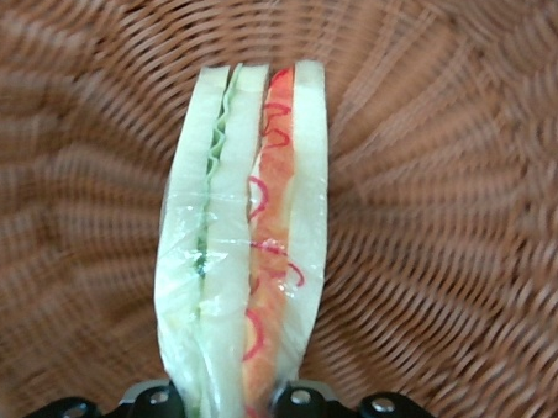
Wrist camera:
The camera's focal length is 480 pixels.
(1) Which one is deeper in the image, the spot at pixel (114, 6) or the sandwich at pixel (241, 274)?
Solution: The spot at pixel (114, 6).
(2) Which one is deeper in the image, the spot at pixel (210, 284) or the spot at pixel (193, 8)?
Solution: The spot at pixel (193, 8).
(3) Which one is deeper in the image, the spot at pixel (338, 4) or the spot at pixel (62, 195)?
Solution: The spot at pixel (62, 195).
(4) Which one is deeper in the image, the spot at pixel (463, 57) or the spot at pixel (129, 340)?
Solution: The spot at pixel (129, 340).
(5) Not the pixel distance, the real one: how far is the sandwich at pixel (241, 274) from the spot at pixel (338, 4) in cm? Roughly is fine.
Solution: 13 cm.
